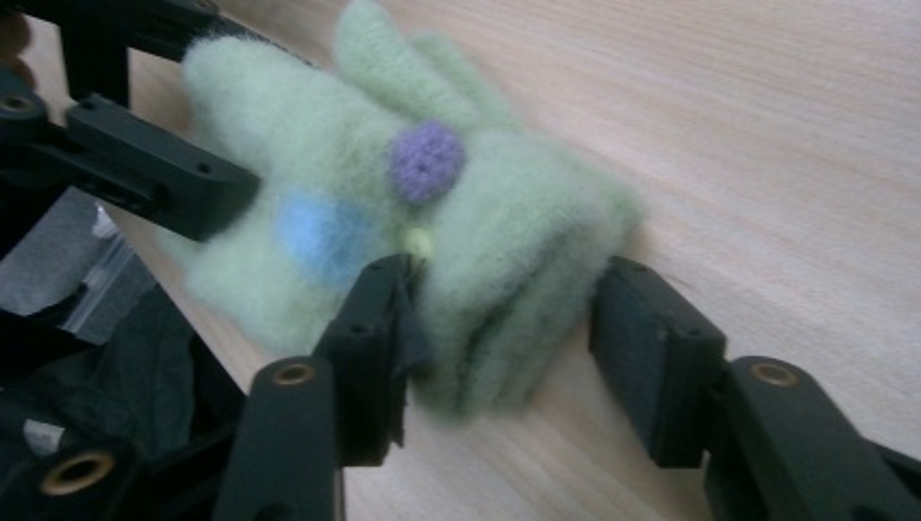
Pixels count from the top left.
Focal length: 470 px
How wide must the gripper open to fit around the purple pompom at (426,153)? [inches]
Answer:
~0.6 inches
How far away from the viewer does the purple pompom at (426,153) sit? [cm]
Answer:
~9.6 centimeters
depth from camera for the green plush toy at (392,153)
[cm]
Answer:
~9.7 centimeters
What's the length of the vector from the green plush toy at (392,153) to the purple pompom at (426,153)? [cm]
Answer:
~0.8 centimeters
